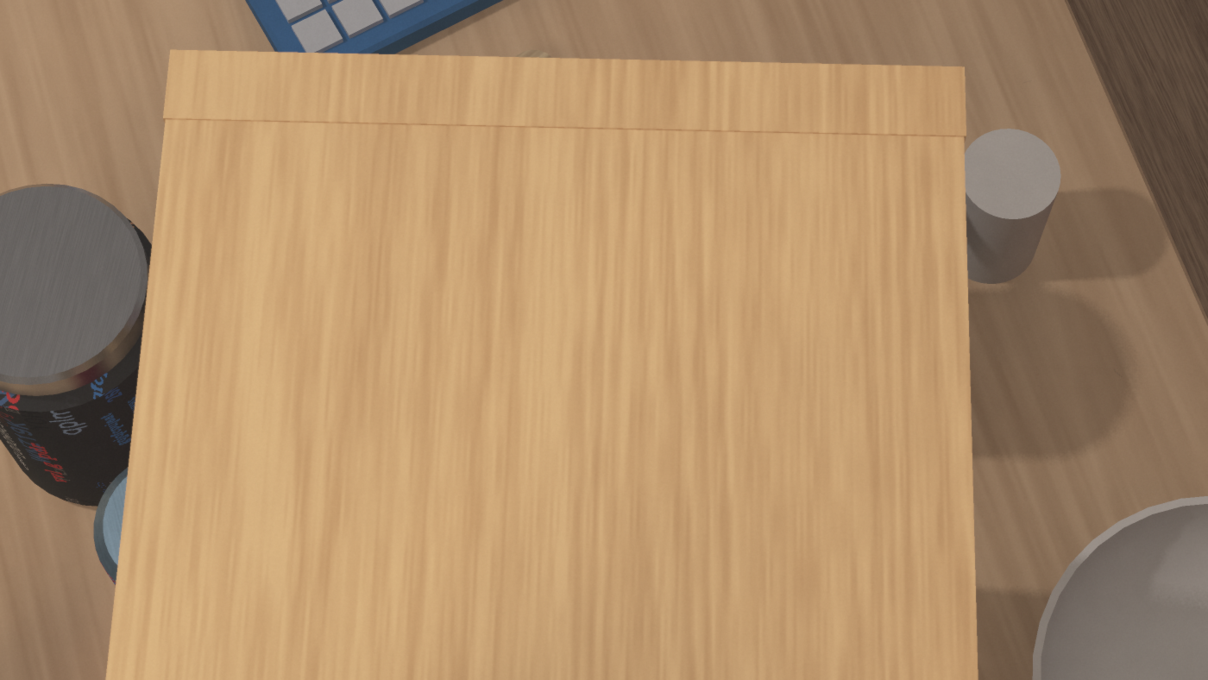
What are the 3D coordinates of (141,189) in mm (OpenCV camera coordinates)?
(-192, -62, 1034)

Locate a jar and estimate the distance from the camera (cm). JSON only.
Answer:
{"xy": [69, 336], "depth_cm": 86.5}

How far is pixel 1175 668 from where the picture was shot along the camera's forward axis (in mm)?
949

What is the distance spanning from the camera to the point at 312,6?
41.16 inches

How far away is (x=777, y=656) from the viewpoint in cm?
52.7

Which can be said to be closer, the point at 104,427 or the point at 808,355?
the point at 808,355

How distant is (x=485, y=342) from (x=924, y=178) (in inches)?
4.22

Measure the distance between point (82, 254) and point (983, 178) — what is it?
342 mm

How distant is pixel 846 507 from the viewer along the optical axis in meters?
0.539

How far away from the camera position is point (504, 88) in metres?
0.577

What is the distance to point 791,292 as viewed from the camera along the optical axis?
1.830 ft

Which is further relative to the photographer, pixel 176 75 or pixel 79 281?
pixel 79 281

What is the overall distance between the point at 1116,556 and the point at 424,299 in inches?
17.96

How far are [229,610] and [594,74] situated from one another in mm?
150

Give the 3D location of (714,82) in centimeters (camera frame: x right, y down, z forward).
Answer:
(2.5, -6.0, 57.7)

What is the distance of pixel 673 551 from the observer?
0.536 m

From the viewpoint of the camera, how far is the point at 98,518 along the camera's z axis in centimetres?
84.2
